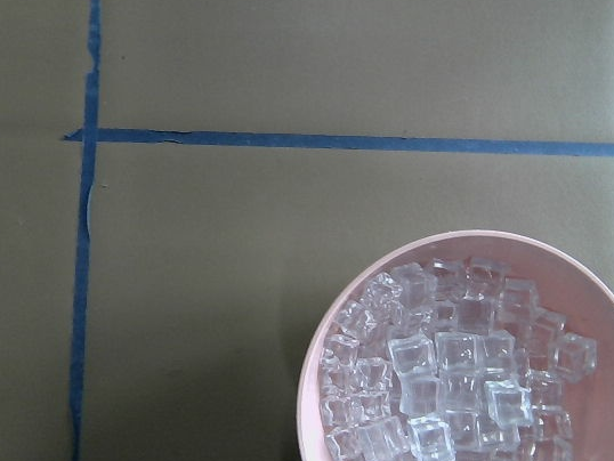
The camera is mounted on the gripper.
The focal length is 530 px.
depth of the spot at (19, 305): 38.3cm
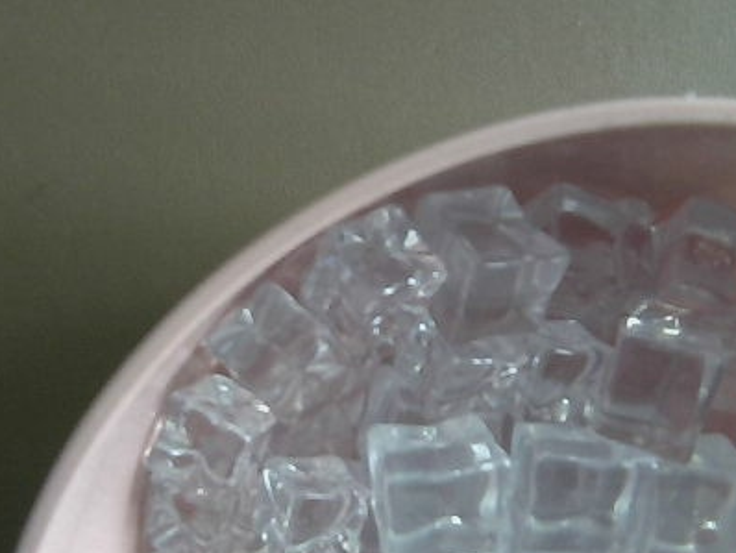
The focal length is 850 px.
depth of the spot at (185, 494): 17.2cm
